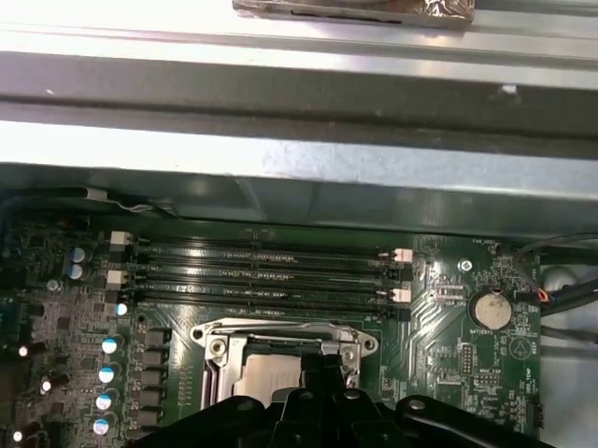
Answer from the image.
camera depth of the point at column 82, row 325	20.2 cm
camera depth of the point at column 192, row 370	20.0 cm
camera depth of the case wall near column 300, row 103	6.0 cm
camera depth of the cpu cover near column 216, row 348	19.8 cm
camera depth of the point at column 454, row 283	20.7 cm
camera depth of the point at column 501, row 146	6.1 cm
